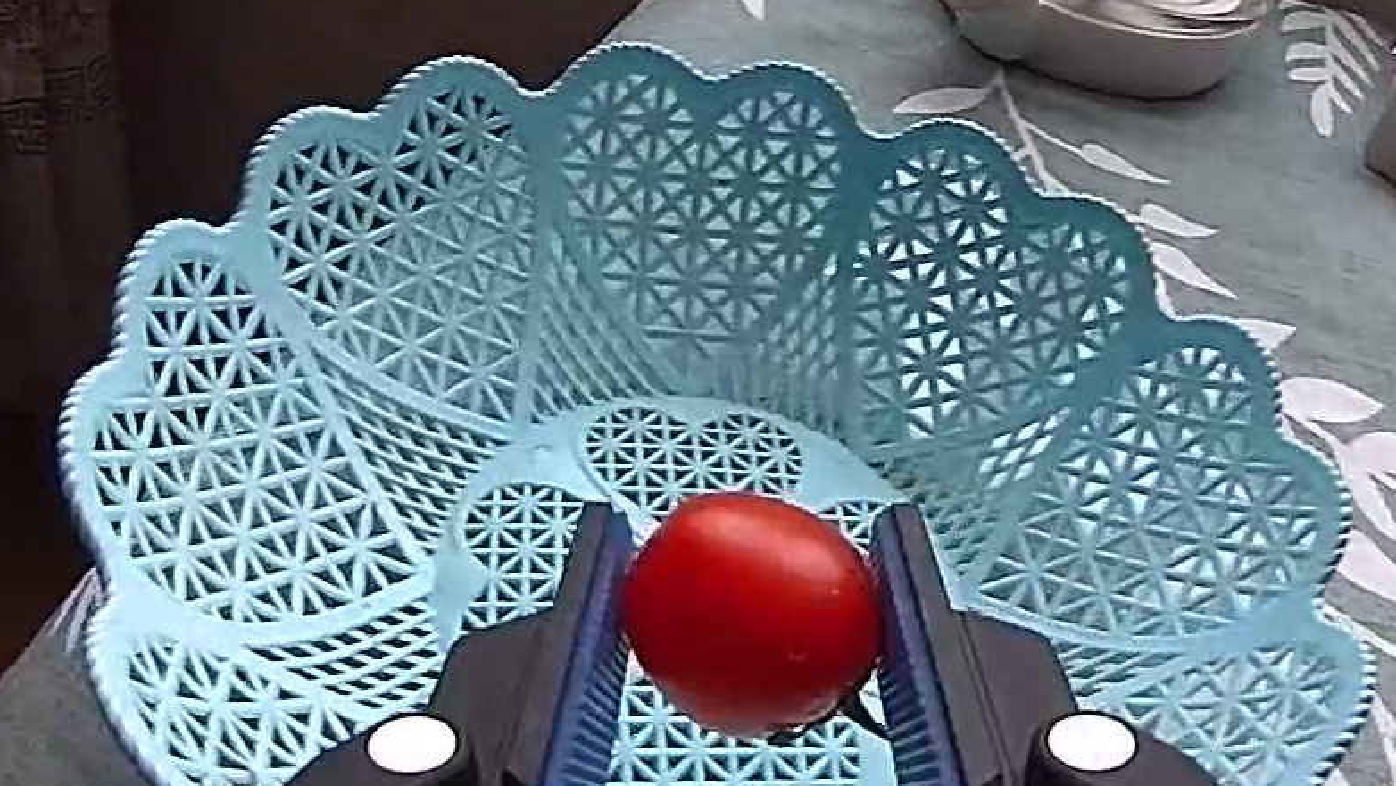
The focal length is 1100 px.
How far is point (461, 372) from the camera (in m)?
0.218
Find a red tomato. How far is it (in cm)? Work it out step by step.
Pixel: (748, 606)
Edges: (663, 522), (842, 701)
Size in the image = √((842 − 663)² + (701 − 522)²) = 253 px
Actual size ≈ 2.5 cm
Distance from the camera = focal length × actual size / size in the image = 1100 × 2.5 / 253 = 10.9 cm
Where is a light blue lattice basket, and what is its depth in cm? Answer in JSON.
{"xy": [470, 308], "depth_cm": 22.3}
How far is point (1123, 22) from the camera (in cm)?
40.3
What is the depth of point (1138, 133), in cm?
38.5
